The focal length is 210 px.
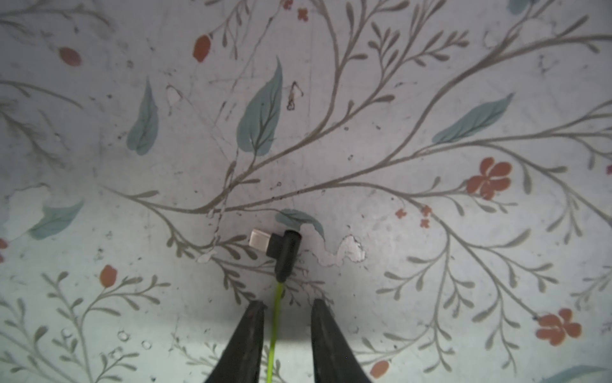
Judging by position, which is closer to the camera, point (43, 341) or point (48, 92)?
point (48, 92)

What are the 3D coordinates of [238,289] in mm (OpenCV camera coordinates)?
(-24, 42, 96)

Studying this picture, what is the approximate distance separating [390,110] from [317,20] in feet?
0.131

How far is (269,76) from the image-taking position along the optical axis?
7.9 centimetres

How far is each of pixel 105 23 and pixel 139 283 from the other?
99mm

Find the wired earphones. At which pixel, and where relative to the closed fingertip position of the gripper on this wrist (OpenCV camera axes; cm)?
(273, 332), offset (-0.9, 1.1, 0.3)

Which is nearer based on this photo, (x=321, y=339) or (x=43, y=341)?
(x=321, y=339)

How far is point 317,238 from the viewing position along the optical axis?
9.1 cm

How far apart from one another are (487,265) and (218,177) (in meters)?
0.117

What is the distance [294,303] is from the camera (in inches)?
3.77

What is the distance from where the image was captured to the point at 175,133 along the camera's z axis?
85 mm

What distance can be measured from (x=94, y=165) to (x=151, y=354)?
0.292 ft

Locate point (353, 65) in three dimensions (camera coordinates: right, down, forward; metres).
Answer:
(0.022, -0.042, 0.078)

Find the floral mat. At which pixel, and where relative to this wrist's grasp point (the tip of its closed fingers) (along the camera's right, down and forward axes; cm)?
(397,99), offset (3.9, -8.2, -1.6)

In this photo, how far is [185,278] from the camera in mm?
96

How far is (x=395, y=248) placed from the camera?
3.54 inches

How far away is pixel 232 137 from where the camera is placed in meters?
0.084

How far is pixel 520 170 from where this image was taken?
8.2 centimetres
